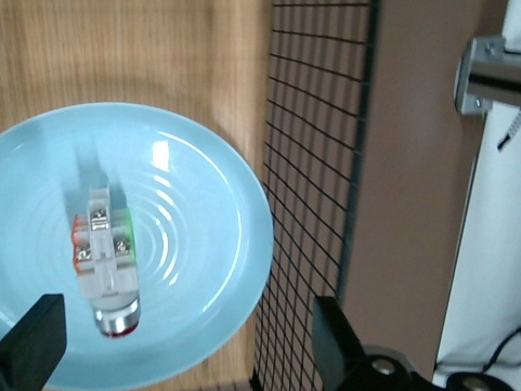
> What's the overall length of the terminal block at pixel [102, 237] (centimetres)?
8.0 cm
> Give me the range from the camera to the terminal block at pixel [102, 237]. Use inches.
8.3 in
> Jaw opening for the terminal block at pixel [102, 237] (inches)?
1.2 in
